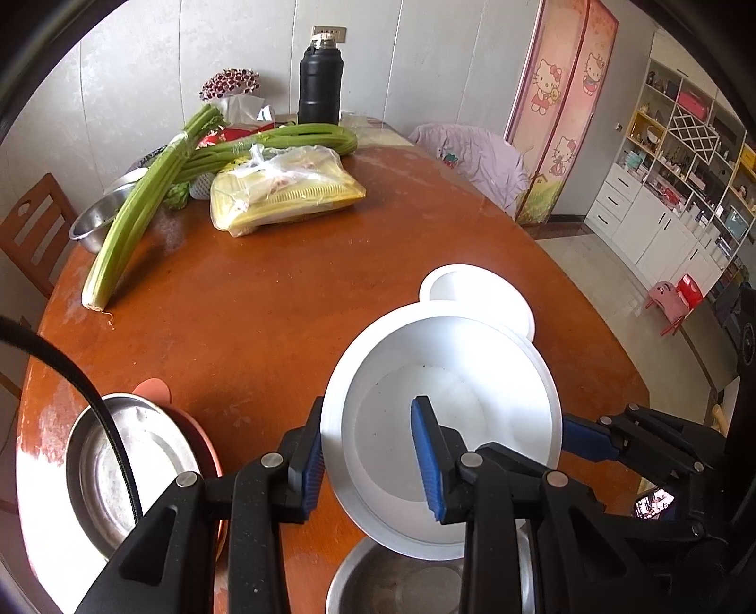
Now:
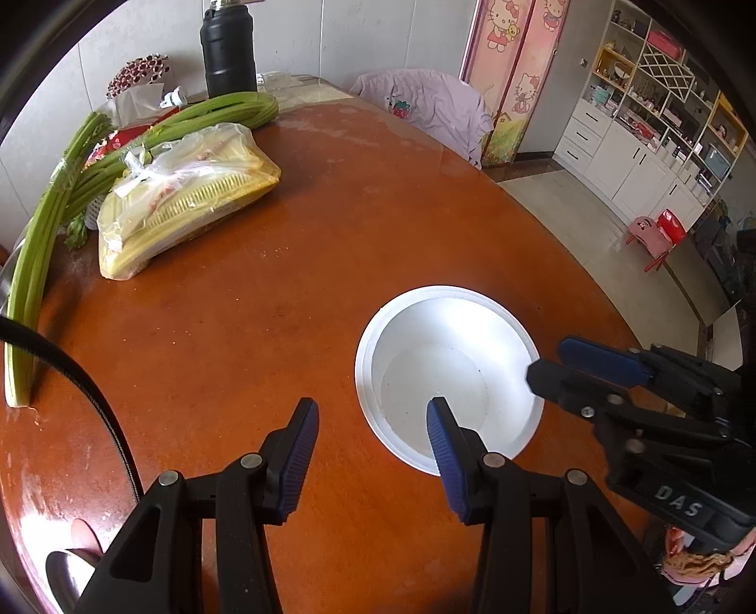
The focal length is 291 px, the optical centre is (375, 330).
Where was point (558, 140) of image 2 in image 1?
[590, 205]
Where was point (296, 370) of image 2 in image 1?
[370, 309]
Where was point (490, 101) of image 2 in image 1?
[529, 162]
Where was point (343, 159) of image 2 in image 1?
[407, 192]
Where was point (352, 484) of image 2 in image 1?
hidden
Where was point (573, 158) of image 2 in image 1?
[603, 223]
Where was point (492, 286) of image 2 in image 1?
hidden
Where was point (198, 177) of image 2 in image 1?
[307, 179]
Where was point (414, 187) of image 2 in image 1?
[458, 219]
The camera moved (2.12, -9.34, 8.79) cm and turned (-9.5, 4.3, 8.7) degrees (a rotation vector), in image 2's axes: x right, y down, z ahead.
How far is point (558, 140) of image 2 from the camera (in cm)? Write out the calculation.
In image 1: (590, 205)
Lens distortion: too large to triangulate
Estimated depth ~ 189.3 cm
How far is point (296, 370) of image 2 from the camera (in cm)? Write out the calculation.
In image 1: (370, 309)
Lens distortion: small
With the camera's turn undone = (370, 309) rotated by (9.5, -4.3, -8.7) degrees = (341, 262)
Disparity in y = 262 - 370 = -108 px
Pixels from centre = 262 - 330 = -68 px
Depth = (focal length * move down - pixels from centre * move ahead) / disparity = (291 * (-9.34) - (-68) * 8.79) / (-108) = (-2717.94 - (-597.72)) / (-108) = -2120.22 / (-108) = 19.6 cm
